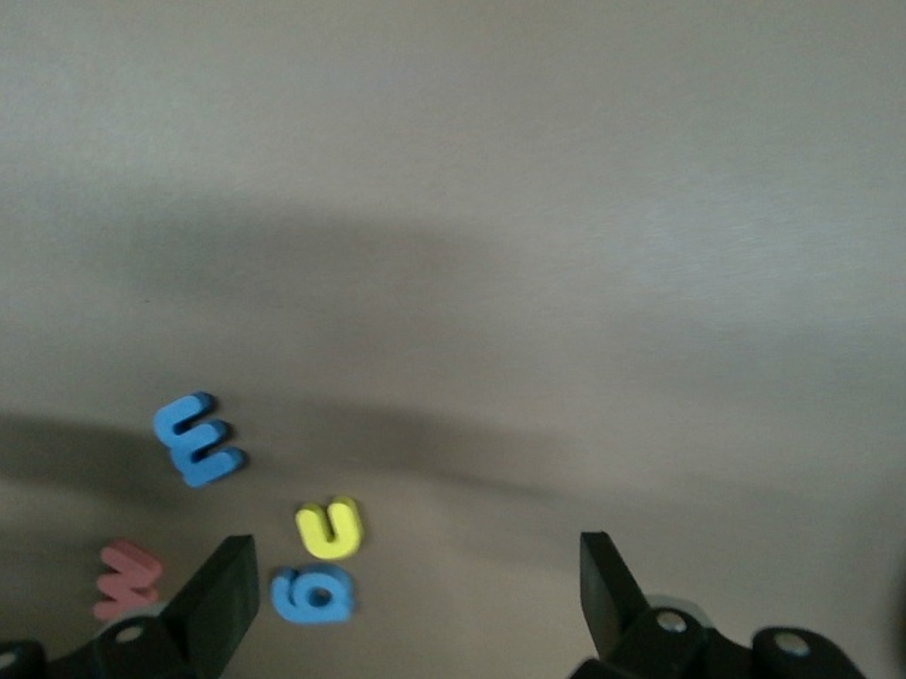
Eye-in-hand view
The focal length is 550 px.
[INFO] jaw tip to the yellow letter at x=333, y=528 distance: 3.5 inches.
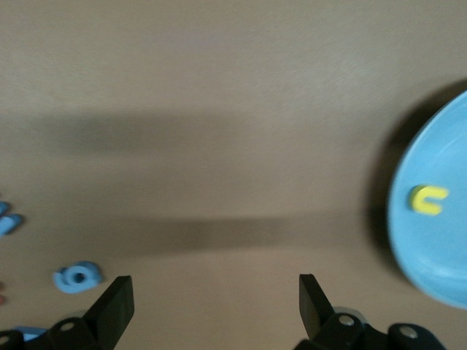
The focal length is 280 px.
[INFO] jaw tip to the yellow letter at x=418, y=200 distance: 7.1 inches.
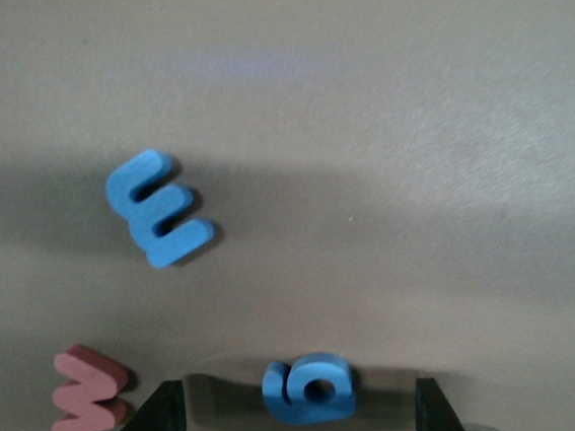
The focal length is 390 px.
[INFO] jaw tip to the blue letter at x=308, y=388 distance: 0.7 inches.
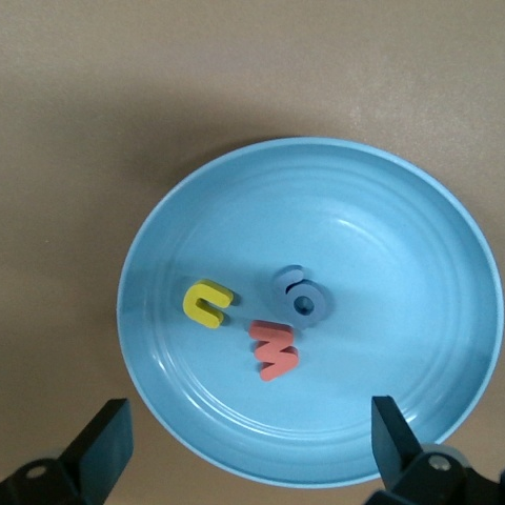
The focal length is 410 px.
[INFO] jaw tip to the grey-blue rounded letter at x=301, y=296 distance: 2.9 inches.
